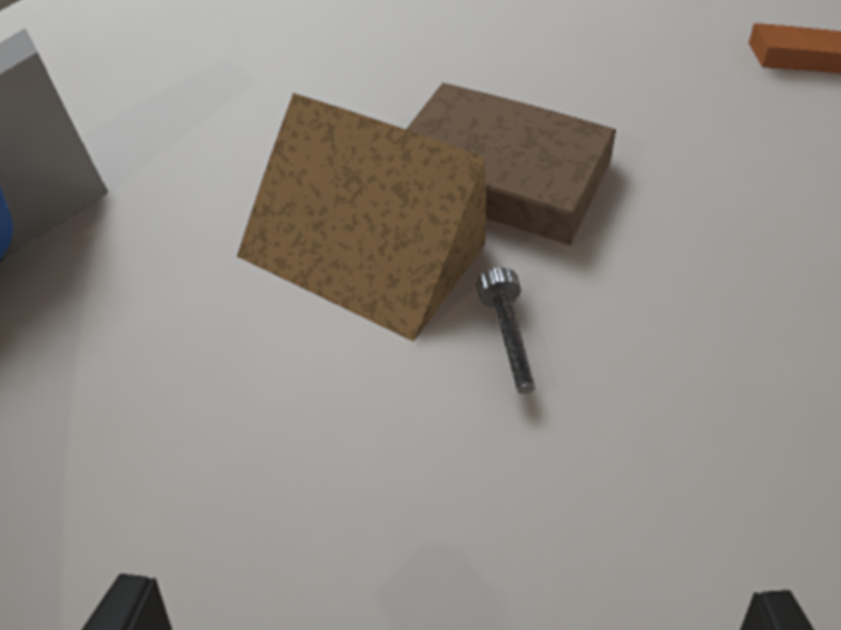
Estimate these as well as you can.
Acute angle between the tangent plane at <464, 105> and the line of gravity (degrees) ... 90
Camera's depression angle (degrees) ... 54
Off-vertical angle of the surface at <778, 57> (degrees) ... 1
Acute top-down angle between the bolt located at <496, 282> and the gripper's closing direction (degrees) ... 78
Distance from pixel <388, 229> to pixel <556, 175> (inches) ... 2
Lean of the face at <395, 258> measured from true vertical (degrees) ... 49
